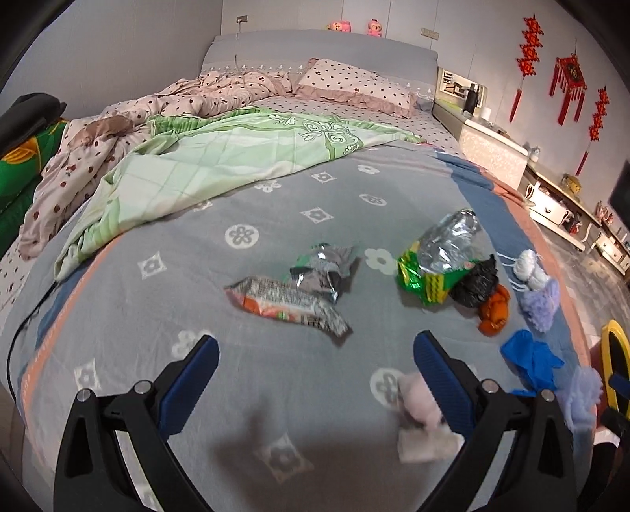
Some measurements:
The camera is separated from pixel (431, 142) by 84.3 centimetres.
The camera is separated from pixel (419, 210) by 39.2 centimetres.
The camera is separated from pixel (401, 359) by 21.4 centimetres.
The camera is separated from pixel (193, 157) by 43.4 centimetres.
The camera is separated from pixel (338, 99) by 121.4 centimetres.
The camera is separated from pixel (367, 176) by 45.8 centimetres.
